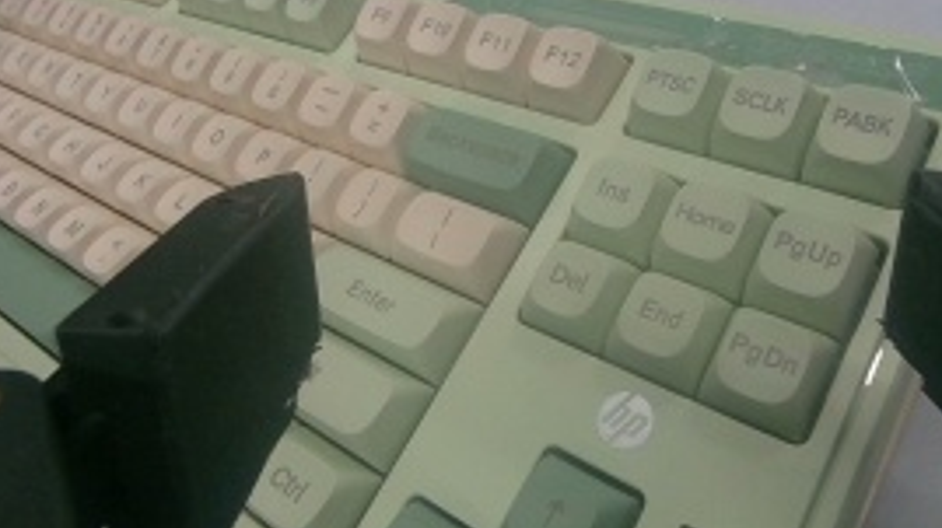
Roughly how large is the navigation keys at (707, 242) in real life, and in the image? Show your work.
Real size ≈ 1.8 cm
Edges: (691, 281), (729, 191)
Size in the image = √((729 - 691)² + (281 - 191)²) = 98 px
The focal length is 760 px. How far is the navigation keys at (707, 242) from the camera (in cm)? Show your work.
Distance = focal length · real size / size in the image = 760 · 1.8 / 98 = 14.0 cm
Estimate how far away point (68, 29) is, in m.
0.25
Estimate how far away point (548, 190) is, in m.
0.16
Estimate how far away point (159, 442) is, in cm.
6.8
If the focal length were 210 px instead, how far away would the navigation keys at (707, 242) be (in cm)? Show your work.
Distance = focal length · real size / size in the image = 210 · 1.8 / 98 = 3.9 cm
